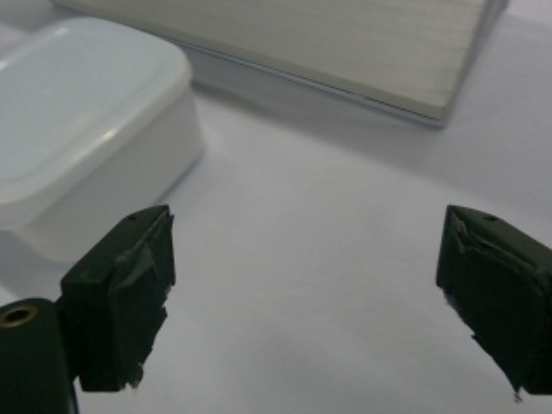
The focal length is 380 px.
Operator: Measure the straight-line distance from the box at 45,121 to the surface at 333,388. If it isn't there, say can't see it.
Robot: 17.8 cm
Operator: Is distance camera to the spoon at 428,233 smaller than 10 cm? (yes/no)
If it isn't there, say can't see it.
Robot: can't see it
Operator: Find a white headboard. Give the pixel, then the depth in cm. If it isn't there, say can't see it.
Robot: can't see it
